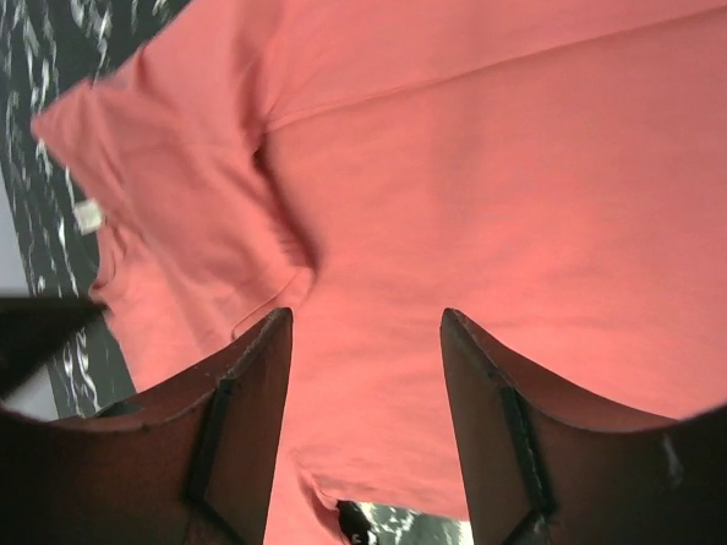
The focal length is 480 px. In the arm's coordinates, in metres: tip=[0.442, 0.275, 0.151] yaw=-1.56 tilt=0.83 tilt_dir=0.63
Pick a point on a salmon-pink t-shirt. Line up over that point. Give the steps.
Salmon-pink t-shirt: at (510, 141)
Going straight down, the gripper lands at: (503, 242)
Gap right in the image ≈ 0.002 m
Gap up in the image ≈ 0.053 m
Image right, in the arm's axes = (cos(yaw), sin(yaw)) = (cos(-1.56), sin(-1.56)) = (0.011, -1.000)
Image up, in the arm's axes = (-sin(yaw), cos(yaw)) = (1.000, 0.011)
Move = gap right * image right + gap up * image up = 0.002 * (0.011, -1.000) + 0.053 * (1.000, 0.011) = (0.053, -0.001) m
Target = tip + move = (0.442, 0.275) + (0.053, -0.001) = (0.495, 0.274) m
Distance to move = sqrt(0.053^2 + (-0.001)^2) = 0.053 m
Lined up before the move (within 0.02 m)? 0.053 >= 0.02, so no
